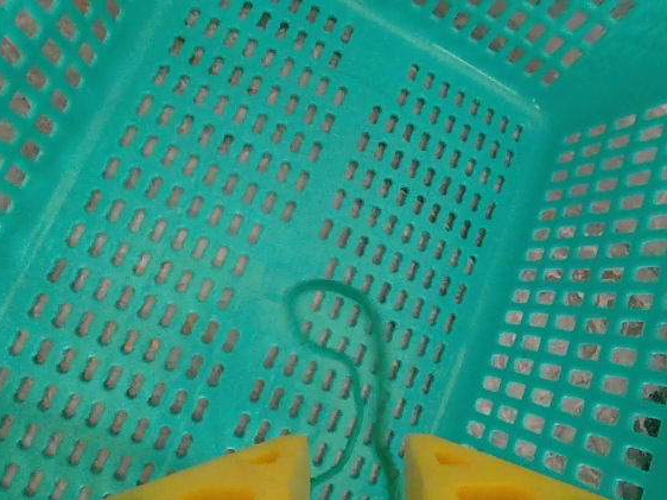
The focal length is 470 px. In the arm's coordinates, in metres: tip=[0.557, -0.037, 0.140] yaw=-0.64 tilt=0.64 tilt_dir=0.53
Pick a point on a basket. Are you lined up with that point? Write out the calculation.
Basket: pixel (143, 178)
Spot straight below the gripper: (283, 402)
Offset right in the picture ≈ -0.060 m
Offset up in the picture ≈ 0.091 m
Picture right, in the arm's axes = (cos(yaw), sin(yaw)) = (cos(-0.64), sin(-0.64)) = (0.802, -0.597)
Picture up, in the arm's axes = (-sin(yaw), cos(yaw)) = (0.597, 0.802)
Move = offset right × picture right + offset up × picture up = -0.060 × (0.802, -0.597) + 0.091 × (0.597, 0.802) = (0.006, 0.109) m
Target = tip + move = (0.557, -0.037) + (0.006, 0.109) = (0.563, 0.072) m
Length of the move = √(0.006² + 0.109²) = 0.109 m
Lined up (within 0.02 m)? 0.109 ≥ 0.02, so no
